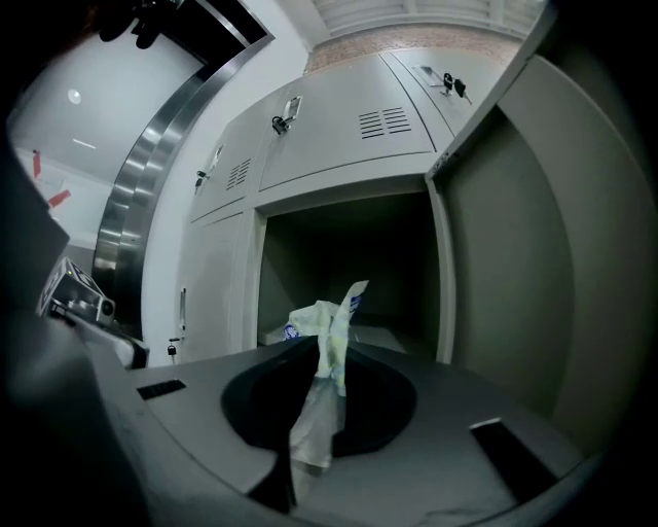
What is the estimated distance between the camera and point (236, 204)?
0.258m

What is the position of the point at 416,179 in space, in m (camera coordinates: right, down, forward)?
(0.100, -0.092, 0.148)

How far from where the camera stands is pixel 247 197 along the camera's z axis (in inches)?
9.77

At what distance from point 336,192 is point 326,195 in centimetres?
1.4

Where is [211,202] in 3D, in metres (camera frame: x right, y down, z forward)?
(-0.283, -0.146, 0.314)

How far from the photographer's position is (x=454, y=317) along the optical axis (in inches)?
4.24

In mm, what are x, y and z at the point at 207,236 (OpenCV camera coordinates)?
(-264, -57, 290)

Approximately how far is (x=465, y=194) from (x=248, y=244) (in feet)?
0.894

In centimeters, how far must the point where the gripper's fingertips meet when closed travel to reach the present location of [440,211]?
15.3

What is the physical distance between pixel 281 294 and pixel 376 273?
1.097 feet

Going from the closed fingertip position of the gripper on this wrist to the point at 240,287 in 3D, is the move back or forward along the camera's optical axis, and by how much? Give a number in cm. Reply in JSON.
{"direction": "forward", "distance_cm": 11.0}

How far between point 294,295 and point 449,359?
340mm

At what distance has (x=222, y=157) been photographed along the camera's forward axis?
35.0cm

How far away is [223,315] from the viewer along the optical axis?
225 millimetres

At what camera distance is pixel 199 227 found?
31.7cm

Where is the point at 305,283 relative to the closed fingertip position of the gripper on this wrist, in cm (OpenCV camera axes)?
(-5.4, 0.9, 33.0)

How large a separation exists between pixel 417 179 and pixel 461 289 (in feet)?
0.405

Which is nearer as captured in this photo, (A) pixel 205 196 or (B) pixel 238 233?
(B) pixel 238 233

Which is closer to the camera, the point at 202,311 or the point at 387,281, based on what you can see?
the point at 202,311

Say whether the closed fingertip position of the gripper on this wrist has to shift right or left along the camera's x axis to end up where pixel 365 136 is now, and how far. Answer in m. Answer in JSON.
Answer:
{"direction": "right", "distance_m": 0.059}

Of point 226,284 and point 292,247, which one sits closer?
point 226,284

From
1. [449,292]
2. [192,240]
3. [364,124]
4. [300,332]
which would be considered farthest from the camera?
[192,240]

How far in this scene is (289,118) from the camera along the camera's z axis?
0.250 metres

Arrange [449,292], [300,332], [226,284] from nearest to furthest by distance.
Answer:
[449,292] → [300,332] → [226,284]

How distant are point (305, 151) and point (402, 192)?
0.158 meters

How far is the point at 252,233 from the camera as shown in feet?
0.753

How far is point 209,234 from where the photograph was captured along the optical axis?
287mm
